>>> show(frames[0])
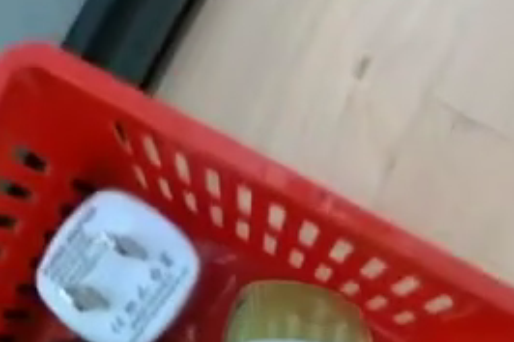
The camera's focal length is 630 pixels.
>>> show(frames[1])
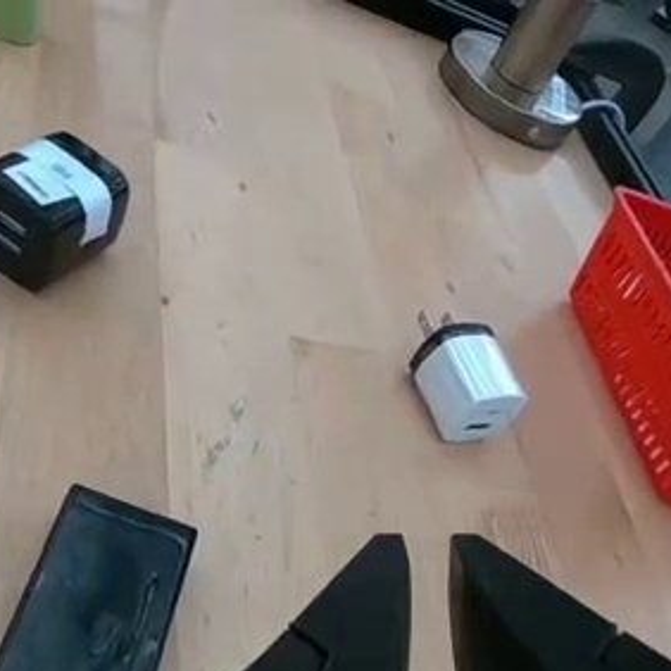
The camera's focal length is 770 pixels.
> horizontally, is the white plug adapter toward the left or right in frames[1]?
Right
